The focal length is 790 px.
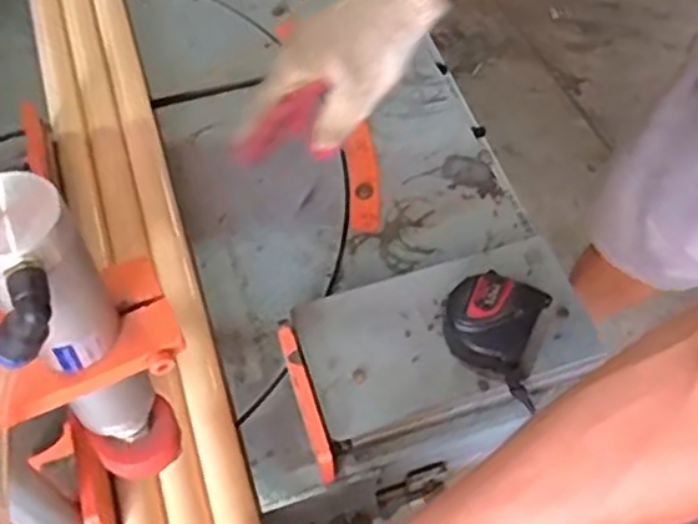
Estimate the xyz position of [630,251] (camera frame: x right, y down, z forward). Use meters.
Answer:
(0.302, -0.011, 0.841)

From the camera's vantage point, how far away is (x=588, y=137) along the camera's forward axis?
1584 millimetres

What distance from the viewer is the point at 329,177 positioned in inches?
26.37

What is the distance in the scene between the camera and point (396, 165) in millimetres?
673

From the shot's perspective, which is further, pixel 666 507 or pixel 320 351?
pixel 320 351

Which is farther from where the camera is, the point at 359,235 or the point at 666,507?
the point at 359,235

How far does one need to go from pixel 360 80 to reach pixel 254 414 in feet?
0.794

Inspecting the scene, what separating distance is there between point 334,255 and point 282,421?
0.465 ft

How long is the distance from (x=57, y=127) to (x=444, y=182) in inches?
12.70

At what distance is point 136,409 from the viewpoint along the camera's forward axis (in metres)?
0.379

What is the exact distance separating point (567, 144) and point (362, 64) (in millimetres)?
1163

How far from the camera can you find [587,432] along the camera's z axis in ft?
1.241

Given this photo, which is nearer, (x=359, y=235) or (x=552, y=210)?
(x=359, y=235)

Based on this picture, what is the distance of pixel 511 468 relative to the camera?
15.85 inches

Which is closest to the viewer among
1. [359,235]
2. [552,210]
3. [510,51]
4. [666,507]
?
[666,507]

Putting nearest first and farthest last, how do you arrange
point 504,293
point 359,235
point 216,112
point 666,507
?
point 666,507 → point 504,293 → point 359,235 → point 216,112

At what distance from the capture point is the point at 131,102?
27.29 inches

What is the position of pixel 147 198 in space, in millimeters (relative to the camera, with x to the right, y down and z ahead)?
(-161, -50, 643)

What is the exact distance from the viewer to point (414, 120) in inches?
27.49

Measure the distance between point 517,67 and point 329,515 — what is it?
1.295 meters

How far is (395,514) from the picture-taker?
580 millimetres

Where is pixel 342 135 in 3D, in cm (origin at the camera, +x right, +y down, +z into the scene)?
(-0.5, -8.9, 55.7)

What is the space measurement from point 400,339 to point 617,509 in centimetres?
21.3
